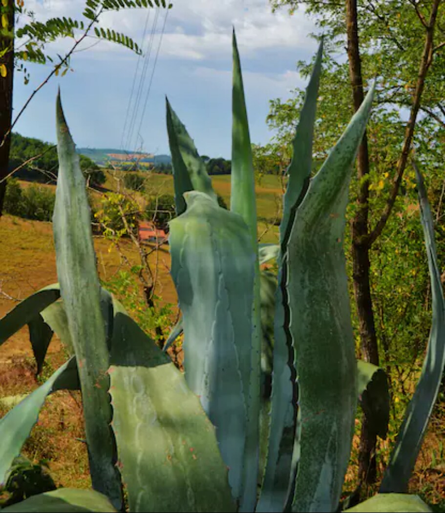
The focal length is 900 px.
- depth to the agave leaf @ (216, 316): 9.6ft
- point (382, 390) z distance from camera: 10.3ft
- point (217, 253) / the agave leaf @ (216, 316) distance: 0.7ft
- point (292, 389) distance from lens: 9.7ft
